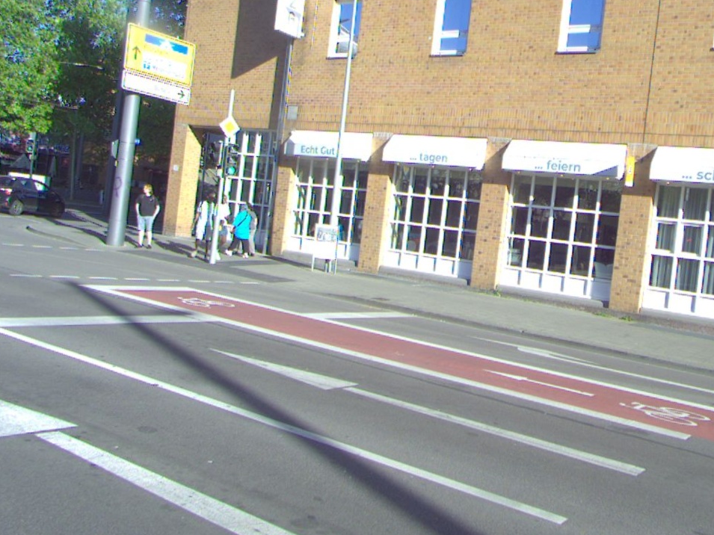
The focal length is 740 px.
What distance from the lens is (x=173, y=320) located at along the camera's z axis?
33.7 feet

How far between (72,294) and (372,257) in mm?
10689

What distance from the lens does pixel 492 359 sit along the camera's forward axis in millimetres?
10081

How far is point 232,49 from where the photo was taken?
25737 mm

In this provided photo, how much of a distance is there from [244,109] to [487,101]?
9.41m

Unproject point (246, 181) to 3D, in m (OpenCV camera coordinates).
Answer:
(-3.62, -2.79, 25.41)

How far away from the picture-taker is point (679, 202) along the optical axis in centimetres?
1625

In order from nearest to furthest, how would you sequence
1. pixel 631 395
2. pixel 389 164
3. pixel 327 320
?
pixel 631 395 → pixel 327 320 → pixel 389 164

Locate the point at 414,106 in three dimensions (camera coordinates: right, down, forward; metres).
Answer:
(1.63, -4.39, 20.72)

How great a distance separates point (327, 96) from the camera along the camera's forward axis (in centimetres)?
2274

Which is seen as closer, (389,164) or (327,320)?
(327,320)

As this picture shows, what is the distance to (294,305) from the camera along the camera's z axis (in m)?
13.7

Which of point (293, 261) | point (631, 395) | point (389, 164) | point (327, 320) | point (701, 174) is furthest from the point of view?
point (293, 261)

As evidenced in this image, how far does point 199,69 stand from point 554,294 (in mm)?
15472

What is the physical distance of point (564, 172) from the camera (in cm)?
1735

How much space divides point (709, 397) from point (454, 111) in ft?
40.3

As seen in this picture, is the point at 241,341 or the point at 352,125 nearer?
the point at 241,341

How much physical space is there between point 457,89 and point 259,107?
7710mm

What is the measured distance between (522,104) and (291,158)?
26.7 ft

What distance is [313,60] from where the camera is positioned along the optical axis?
23.2m

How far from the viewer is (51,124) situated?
5066cm

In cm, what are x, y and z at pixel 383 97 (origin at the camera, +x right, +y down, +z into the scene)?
(80, -474, 2134)

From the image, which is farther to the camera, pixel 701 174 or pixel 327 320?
pixel 701 174
